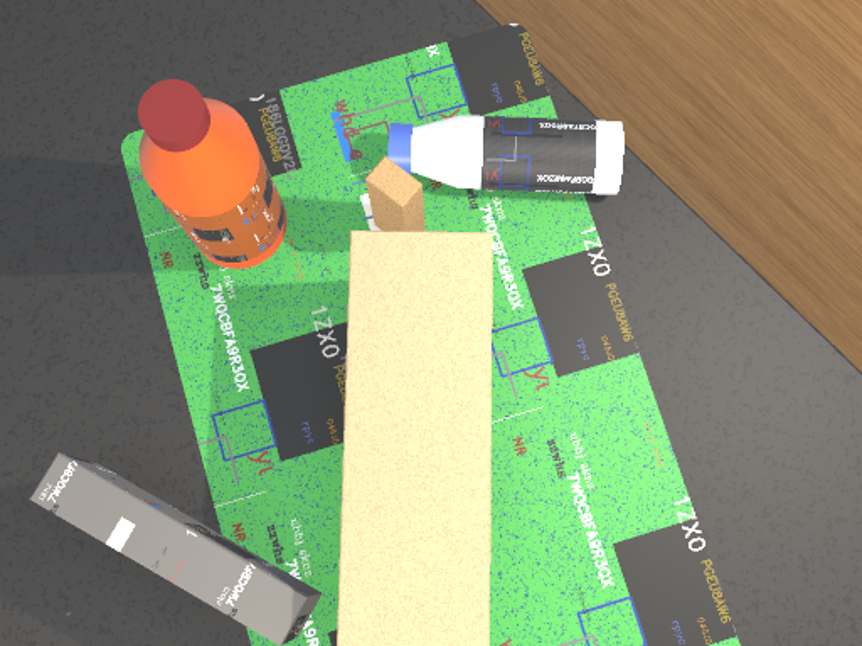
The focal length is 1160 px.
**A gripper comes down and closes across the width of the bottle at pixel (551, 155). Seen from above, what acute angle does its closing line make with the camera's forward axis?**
approximately 3 degrees

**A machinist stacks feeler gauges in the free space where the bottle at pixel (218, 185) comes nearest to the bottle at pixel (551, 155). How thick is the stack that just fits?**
approximately 6 cm

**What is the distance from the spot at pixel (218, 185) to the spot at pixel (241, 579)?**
approximately 19 cm

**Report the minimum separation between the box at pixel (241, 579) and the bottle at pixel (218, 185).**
approximately 13 cm

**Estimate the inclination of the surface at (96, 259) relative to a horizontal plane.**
approximately 0 degrees

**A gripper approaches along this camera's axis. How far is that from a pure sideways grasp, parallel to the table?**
approximately 78 degrees

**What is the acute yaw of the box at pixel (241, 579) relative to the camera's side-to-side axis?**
approximately 29 degrees

